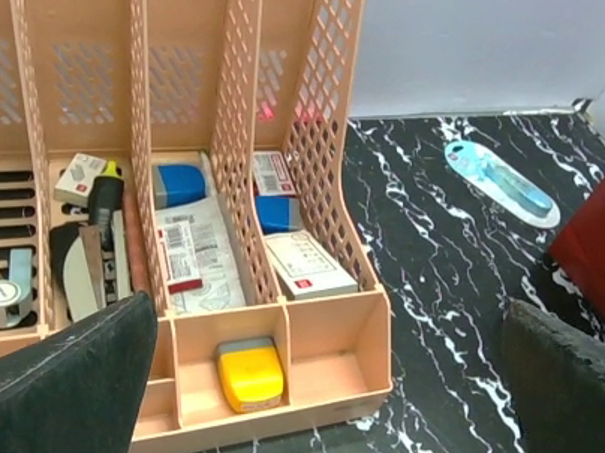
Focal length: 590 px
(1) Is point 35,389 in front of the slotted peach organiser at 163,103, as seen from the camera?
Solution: Yes
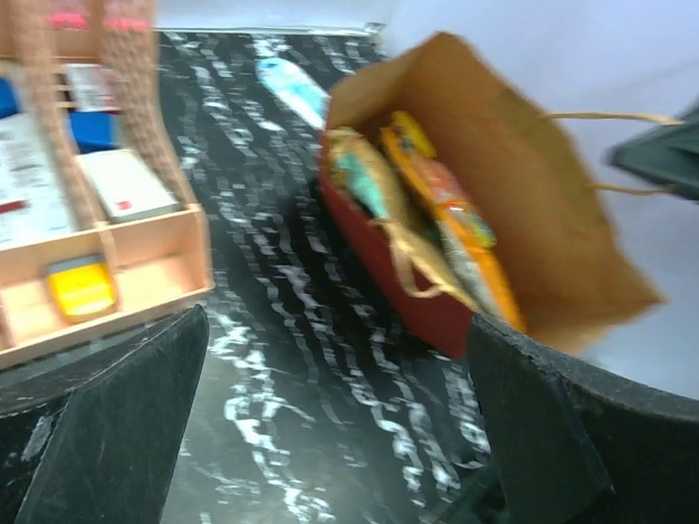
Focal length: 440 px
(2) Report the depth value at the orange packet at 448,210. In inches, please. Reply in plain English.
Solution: It's 18.7 inches away.
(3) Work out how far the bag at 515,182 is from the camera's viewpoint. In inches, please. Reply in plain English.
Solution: It's about 17.1 inches away.
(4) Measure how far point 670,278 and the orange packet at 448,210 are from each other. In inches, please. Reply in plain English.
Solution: 15.8 inches
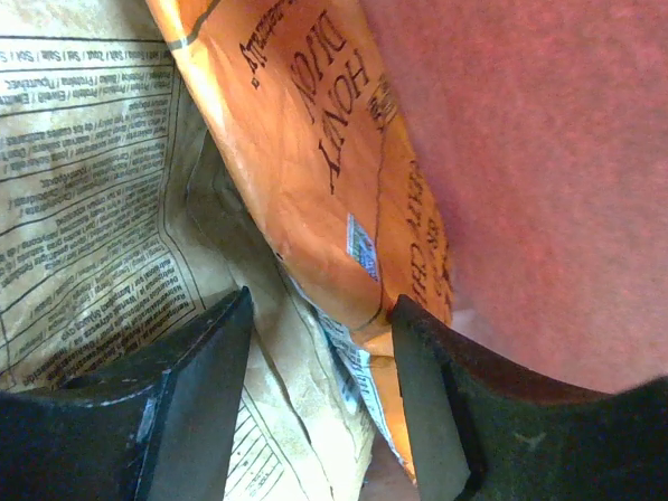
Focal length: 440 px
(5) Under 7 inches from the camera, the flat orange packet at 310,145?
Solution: Yes
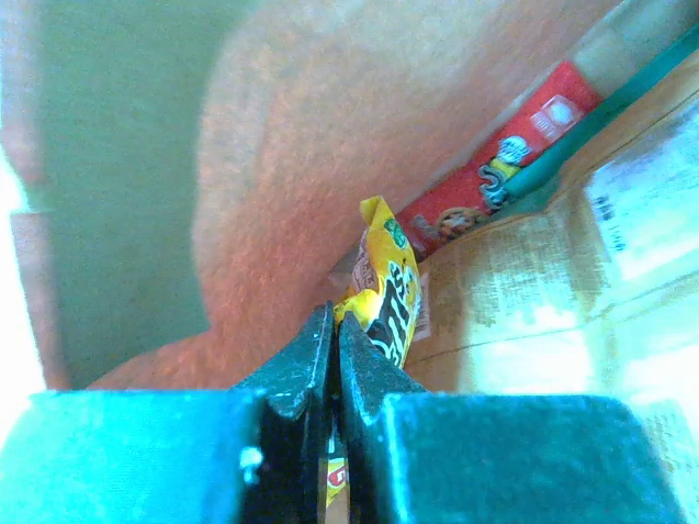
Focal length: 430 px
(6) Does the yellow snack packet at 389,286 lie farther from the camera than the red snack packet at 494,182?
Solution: No
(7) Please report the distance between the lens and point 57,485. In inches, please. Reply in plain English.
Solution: That's 1.1 inches.
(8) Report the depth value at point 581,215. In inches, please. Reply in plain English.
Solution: Roughly 8.2 inches from the viewpoint.
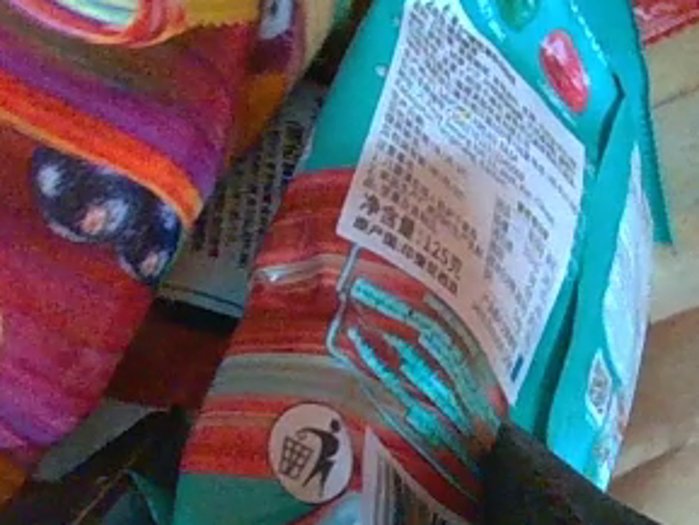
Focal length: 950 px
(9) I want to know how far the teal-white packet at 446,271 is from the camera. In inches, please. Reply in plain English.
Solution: Depth: 5.4 inches.
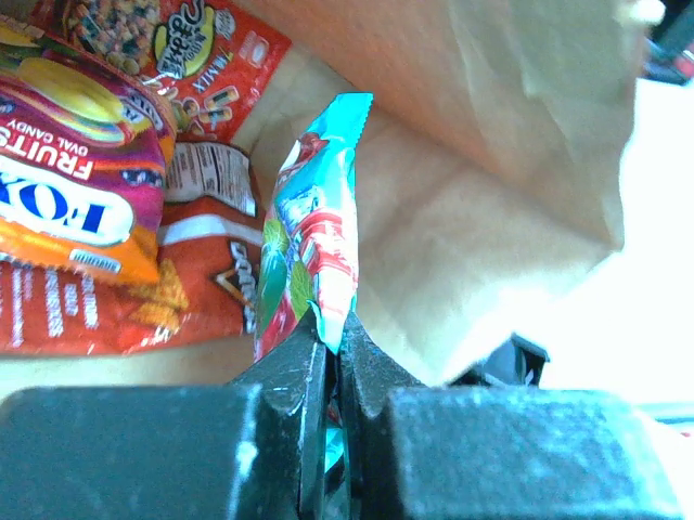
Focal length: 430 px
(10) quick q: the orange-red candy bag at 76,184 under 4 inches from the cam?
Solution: No
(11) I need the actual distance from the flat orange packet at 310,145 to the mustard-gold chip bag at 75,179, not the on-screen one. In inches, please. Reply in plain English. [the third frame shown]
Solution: It's about 2.6 inches.
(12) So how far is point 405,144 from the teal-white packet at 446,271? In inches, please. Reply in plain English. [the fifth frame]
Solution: Estimated: 0.8 inches.
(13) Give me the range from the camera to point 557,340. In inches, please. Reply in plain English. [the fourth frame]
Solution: That's 7.9 inches.
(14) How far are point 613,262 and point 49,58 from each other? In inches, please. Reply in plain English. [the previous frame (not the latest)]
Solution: Close to 4.4 inches.
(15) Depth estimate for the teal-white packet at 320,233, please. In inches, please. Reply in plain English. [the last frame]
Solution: Approximately 5.2 inches.
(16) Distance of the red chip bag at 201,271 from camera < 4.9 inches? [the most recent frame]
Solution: No
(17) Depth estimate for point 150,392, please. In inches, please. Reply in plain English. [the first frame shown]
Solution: I'd estimate 15.6 inches.
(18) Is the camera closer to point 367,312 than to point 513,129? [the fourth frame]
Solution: Yes
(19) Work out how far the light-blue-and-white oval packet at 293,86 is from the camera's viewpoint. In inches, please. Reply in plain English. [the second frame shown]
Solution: Approximately 26.2 inches.
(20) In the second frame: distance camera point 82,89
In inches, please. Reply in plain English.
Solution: 18.4 inches, roughly.
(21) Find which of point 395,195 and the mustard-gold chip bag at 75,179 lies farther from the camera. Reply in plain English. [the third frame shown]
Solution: The more distant is point 395,195.
